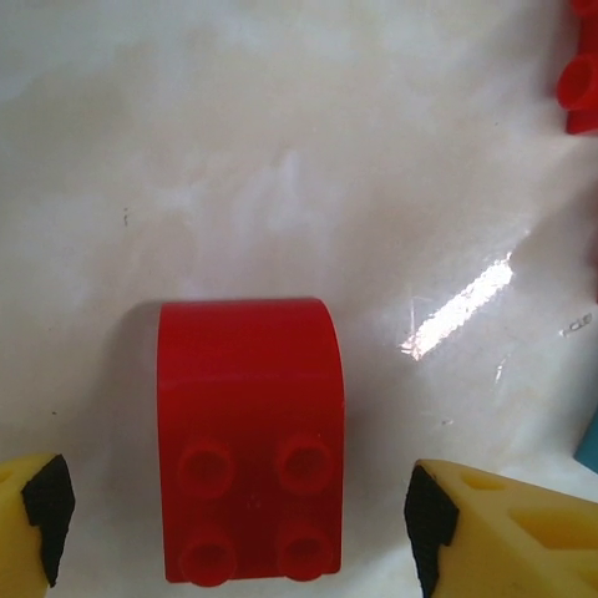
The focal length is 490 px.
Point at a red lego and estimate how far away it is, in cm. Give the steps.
Position in the image: (251, 383)
Endpoints: (160, 446), (343, 439)
Size in the image = √((343 − 160)² + (446 − 439)²) = 183 px
True size ≈ 3.1 cm
Distance = focal length × true size ÷ size in the image = 490 × 3.1 ÷ 183 = 8.3 cm
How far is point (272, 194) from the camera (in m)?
0.095
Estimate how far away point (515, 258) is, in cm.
10.0
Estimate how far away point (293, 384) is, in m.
0.083
